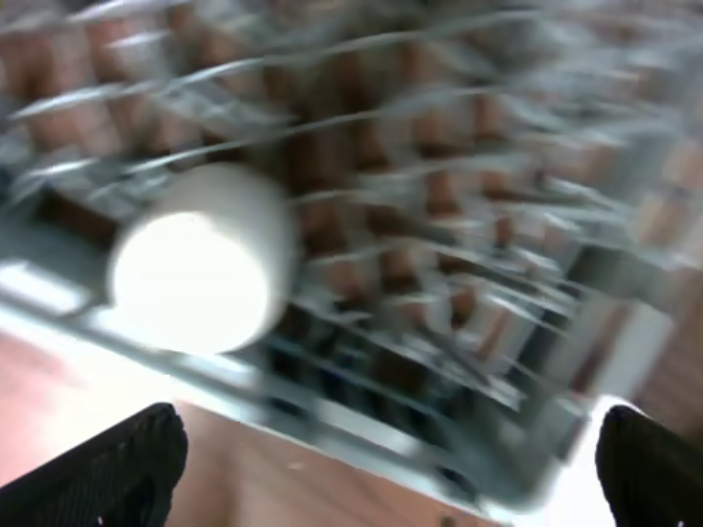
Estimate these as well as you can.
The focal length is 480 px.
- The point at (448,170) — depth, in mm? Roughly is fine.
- Around 292 mm
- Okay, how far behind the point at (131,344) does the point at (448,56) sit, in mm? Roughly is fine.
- Around 89 mm
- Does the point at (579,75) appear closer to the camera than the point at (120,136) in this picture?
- No
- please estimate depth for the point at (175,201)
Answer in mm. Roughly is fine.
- Around 198 mm
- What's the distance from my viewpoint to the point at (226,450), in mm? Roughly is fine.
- Around 302 mm
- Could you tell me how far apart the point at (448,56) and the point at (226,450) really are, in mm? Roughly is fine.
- Around 277 mm
